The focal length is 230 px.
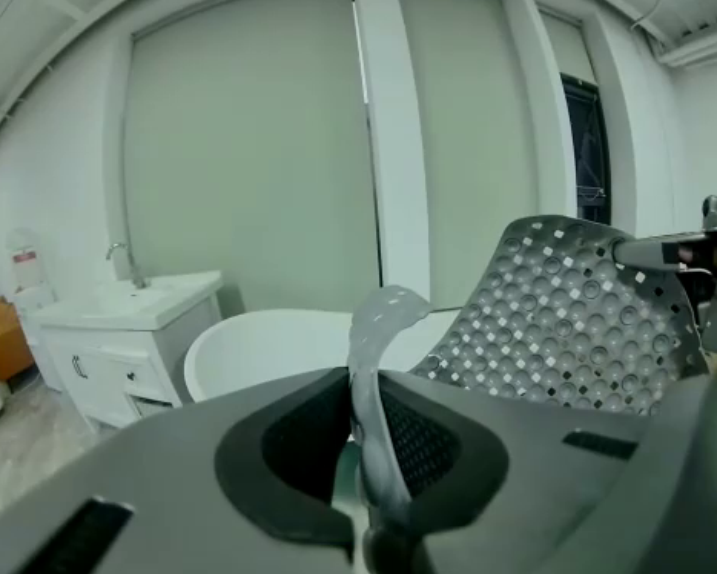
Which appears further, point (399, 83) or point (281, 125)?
point (281, 125)

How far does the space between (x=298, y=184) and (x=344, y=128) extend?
0.375m

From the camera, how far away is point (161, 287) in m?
0.976

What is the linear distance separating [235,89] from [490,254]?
5.582 feet

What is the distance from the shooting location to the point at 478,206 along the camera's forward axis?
45.12 inches

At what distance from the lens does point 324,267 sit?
1.220m

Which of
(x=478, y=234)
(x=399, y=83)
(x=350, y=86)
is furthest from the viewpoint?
(x=478, y=234)

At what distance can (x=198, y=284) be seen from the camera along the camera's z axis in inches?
37.90

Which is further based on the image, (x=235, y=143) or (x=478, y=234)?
(x=478, y=234)

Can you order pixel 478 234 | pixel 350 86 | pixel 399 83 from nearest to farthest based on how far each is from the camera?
pixel 399 83, pixel 350 86, pixel 478 234

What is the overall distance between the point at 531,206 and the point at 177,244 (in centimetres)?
211.6

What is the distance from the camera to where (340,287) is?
1.260 m

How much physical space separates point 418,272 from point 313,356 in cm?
62.5

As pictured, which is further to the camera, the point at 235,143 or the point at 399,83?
the point at 235,143

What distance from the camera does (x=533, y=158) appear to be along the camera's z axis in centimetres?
106.8

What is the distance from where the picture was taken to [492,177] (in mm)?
1097

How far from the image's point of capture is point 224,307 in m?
1.258

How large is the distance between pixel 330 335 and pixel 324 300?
259 millimetres

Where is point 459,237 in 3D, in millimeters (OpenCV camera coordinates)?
(556, -264, 1194)

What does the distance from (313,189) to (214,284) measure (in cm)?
67.3

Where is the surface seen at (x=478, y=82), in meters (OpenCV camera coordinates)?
(0.686, -1.122, 0.920)

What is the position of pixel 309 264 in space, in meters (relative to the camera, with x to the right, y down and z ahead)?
(-0.260, -0.116, 1.210)

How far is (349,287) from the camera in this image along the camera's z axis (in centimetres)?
126.3
